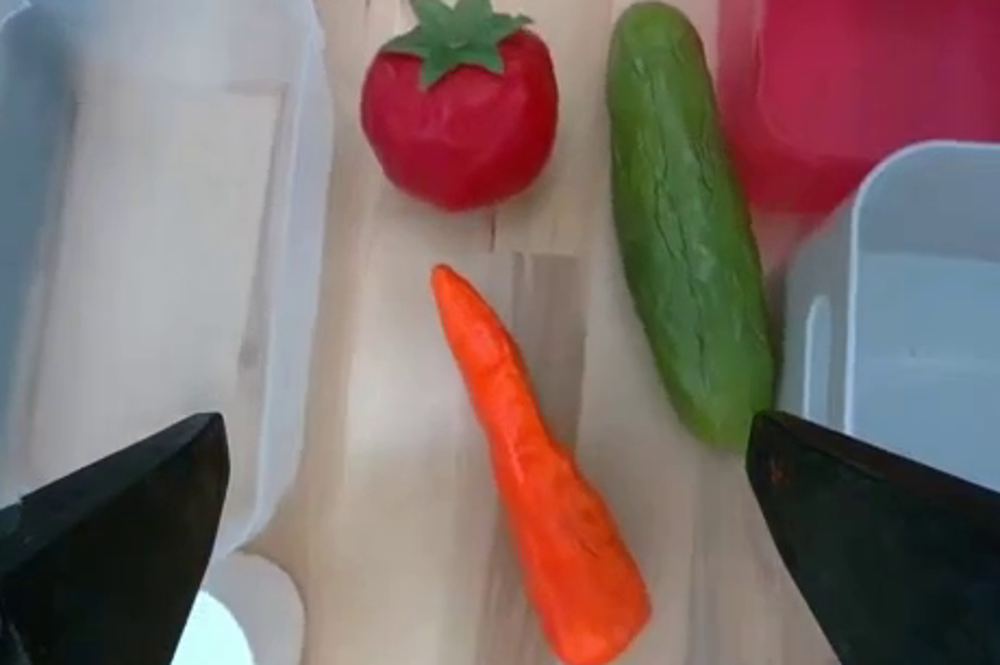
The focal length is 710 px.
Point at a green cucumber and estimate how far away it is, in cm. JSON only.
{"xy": [692, 211], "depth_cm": 22.7}
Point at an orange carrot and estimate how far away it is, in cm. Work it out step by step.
Location: (538, 481)
Edges: (444, 264), (615, 656)
Size in pixels = √((615 − 444)² + (656 − 264)²) = 428 px
Physical size ≈ 14.1 cm
Depth = focal length × physical size / size in pixels = 710 × 14.1 / 428 = 23.4 cm
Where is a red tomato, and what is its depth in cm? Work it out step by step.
Location: (461, 96)
Edges: (446, 3), (472, 208)
Size in pixels = √((472 − 446)² + (208 − 3)²) = 207 px
Physical size ≈ 6.7 cm
Depth = focal length × physical size / size in pixels = 710 × 6.7 / 207 = 23.0 cm
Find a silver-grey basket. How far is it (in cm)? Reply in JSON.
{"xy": [961, 320], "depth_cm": 25.2}
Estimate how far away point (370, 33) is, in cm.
29.1
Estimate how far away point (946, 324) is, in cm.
25.2
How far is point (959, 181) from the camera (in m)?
0.202
